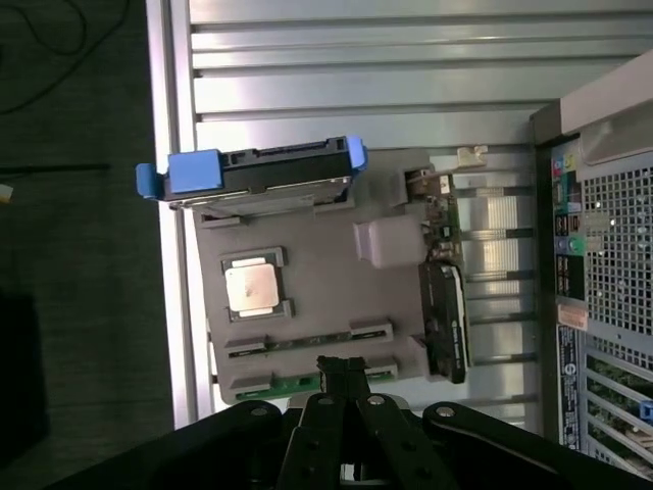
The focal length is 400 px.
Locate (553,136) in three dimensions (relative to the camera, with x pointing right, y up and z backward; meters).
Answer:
(0.188, 0.094, -0.329)

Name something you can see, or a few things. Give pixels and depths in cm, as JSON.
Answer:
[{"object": "silver processor chip", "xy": [253, 285], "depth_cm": 34.6}, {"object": "upright blue-labelled hard drive", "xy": [265, 179], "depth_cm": 21.1}, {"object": "dark expansion card", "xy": [446, 306], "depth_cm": 29.3}]

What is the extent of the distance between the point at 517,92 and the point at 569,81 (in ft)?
0.167

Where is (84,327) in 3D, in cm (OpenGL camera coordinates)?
(-73.0, -23.4, -120.4)

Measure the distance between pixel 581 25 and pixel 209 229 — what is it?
39.3 centimetres

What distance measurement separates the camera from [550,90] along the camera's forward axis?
1.227 feet

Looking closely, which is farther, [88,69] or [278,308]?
[88,69]

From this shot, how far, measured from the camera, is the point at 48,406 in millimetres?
1211

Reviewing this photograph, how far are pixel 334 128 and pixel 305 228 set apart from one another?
96 mm

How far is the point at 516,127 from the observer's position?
37.4 centimetres

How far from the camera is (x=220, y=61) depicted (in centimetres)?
36.2

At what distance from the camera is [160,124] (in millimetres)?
360

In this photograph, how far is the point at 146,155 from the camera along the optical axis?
1193 millimetres

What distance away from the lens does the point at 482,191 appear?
377 mm

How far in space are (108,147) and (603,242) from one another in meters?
1.273

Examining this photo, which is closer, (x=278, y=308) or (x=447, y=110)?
(x=278, y=308)

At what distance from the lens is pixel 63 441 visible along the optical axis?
1215 millimetres

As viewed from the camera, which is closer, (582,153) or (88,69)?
(582,153)
